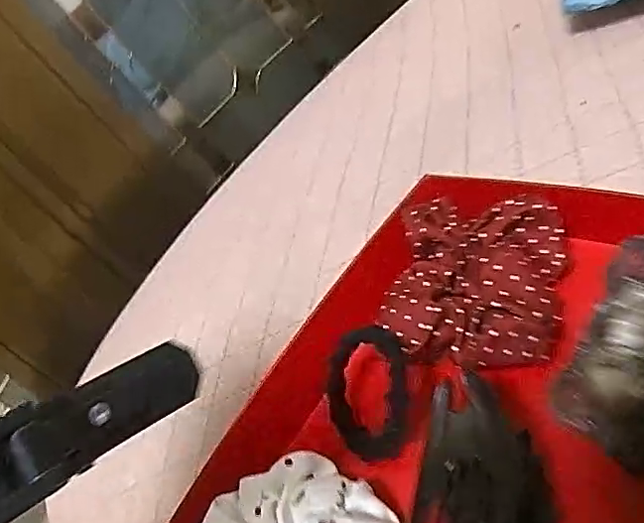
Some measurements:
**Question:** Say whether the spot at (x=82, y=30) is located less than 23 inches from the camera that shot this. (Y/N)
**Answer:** N

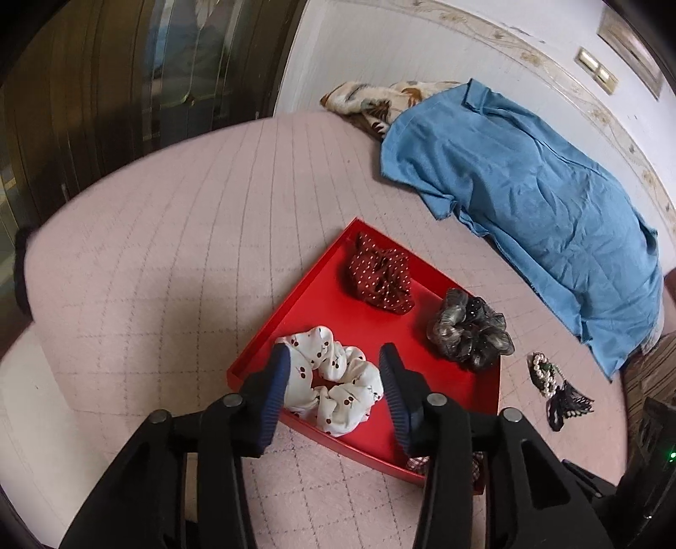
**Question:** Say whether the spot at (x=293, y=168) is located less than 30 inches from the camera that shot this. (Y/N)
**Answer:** Y

